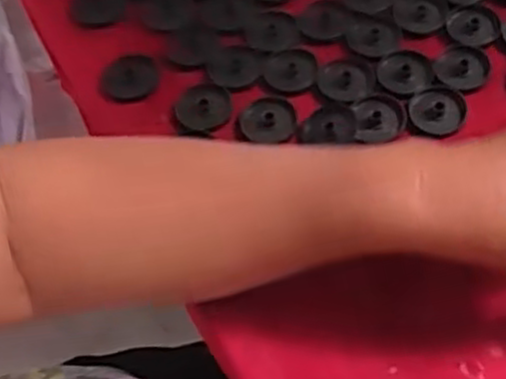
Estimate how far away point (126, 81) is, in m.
0.448
